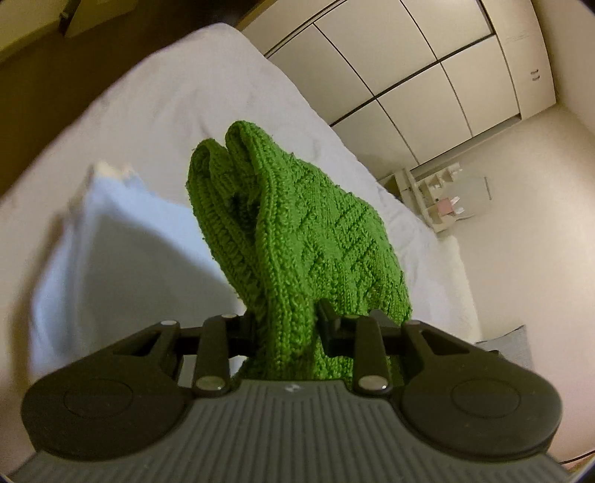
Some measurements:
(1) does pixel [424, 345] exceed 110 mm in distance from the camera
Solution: No
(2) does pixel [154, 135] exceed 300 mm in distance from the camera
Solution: Yes
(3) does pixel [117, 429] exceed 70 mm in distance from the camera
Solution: No
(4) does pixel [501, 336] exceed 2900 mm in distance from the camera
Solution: No
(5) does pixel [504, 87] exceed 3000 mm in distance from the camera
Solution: No
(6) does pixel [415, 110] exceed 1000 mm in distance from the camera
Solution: Yes
